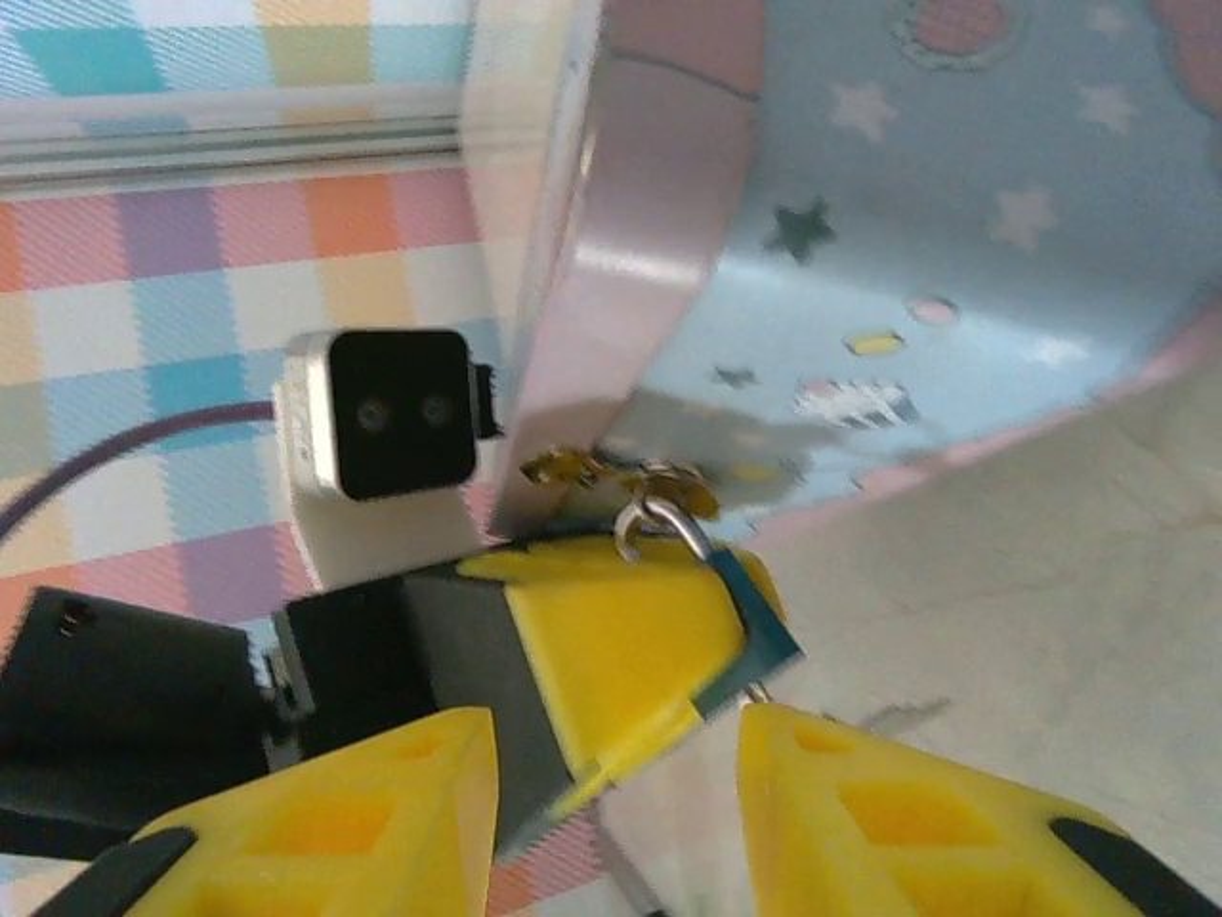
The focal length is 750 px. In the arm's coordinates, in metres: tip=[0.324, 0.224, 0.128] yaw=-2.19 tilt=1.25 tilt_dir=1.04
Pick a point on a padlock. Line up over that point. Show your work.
Padlock: at (762, 646)
Spot straight below the gripper: right of the picture
Offset right in the picture ≈ -0.023 m
Offset up in the picture ≈ -0.016 m
Picture right, in the arm's axes = (cos(yaw), sin(yaw)) = (cos(-2.19), sin(-2.19)) = (-0.580, -0.814)
Picture up, in the arm's axes = (-sin(yaw), cos(yaw)) = (0.814, -0.580)
Move = offset right × picture right + offset up × picture up = -0.023 × (-0.580, -0.814) + (-0.016) × (0.814, -0.580) = (0.000, 0.028) m
New position = tip + move = (0.324, 0.224) + (0.000, 0.028) = (0.324, 0.252) m
Length of the move = √(0.000² + 0.028²) = 0.028 m
Lined up before moving (within 0.02 m)? 0.028 ≥ 0.02, so no
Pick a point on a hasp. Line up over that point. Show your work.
Hasp: at (573, 465)
Spot straight below the gripper: right of the picture
Offset right in the picture ≈ -0.054 m
Offset up in the picture ≈ 0.007 m
Picture right, in the arm's axes = (cos(yaw), sin(yaw)) = (cos(-2.19), sin(-2.19)) = (-0.580, -0.814)
Picture up, in the arm's axes = (-sin(yaw), cos(yaw)) = (0.814, -0.580)
Move = offset right × picture right + offset up × picture up = -0.054 × (-0.580, -0.814) + 0.007 × (0.814, -0.580) = (0.037, 0.040) m
New position = tip + move = (0.324, 0.224) + (0.037, 0.040) = (0.361, 0.264) m
Length of the move = √(0.037² + 0.040²) = 0.054 m
Lined up before moving (within 0.02 m)? 0.054 ≥ 0.02, so no
